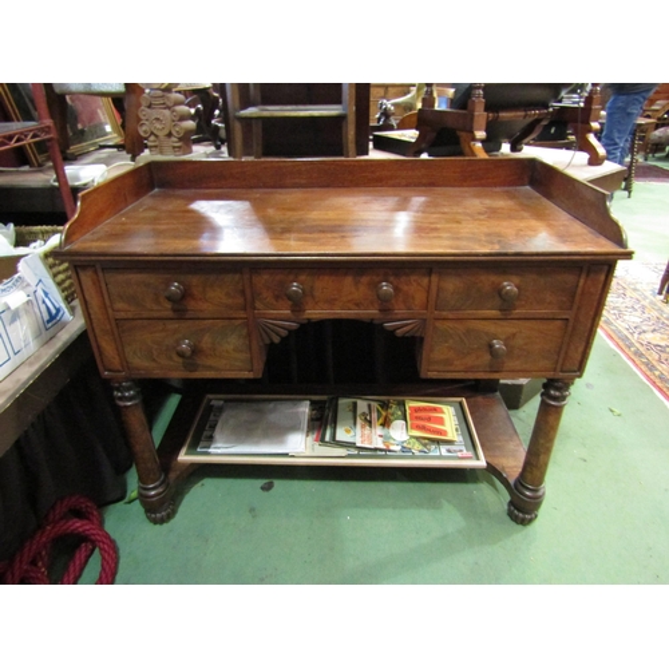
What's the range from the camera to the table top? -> Roughly 4.2 feet
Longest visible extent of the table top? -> Roughly 3.7 feet
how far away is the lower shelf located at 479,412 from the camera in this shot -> Roughly 5.4 feet
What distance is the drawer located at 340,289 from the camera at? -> Roughly 3.7 feet
